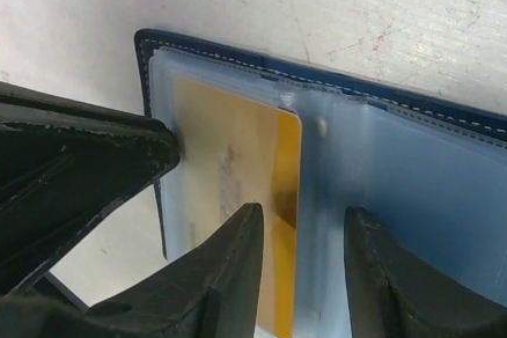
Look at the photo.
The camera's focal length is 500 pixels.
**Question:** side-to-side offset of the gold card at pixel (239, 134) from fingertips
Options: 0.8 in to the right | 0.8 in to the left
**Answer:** 0.8 in to the left

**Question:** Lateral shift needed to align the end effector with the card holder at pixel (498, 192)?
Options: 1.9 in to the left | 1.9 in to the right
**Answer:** 1.9 in to the right

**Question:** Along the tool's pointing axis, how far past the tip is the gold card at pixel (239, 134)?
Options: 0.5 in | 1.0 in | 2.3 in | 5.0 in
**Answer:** 1.0 in

